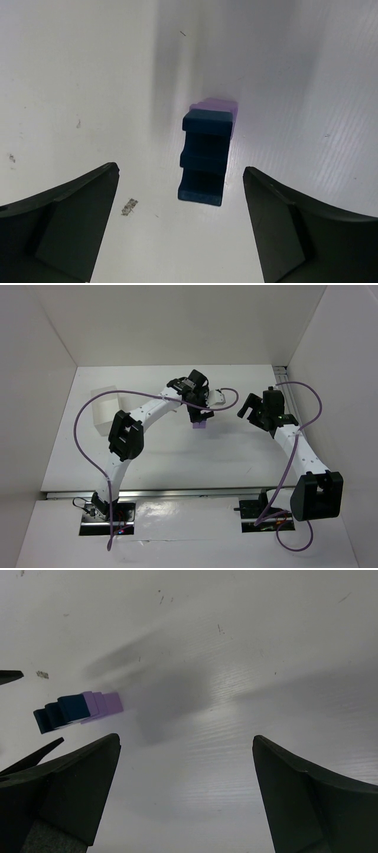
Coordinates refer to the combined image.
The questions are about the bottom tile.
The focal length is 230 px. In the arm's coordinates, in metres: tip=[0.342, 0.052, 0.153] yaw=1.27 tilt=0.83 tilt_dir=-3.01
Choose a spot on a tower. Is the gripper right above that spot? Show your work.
Tower: at (77, 710)
Going straight down, the gripper lands at: (238, 711)
Gap right in the picture ≈ -0.172 m
Gap up in the picture ≈ 0.001 m
Picture right, in the arm's axes = (cos(yaw), sin(yaw)) = (cos(1.27), sin(1.27)) = (0.296, 0.955)
Picture up, in the arm's axes = (-sin(yaw), cos(yaw)) = (-0.955, 0.296)
Move = gap right · picture right + gap up · picture up = -0.172 · (0.296, 0.955) + 0.001 · (-0.955, 0.296) = (-0.052, -0.164) m
New position = tip + move = (0.342, 0.052) + (-0.052, -0.164) = (0.290, -0.112) m
Length of the move = √((-0.052)² + (-0.164)²) = 0.172 m
Lined up (within 0.02 m)? 0.172 ≥ 0.02, so no
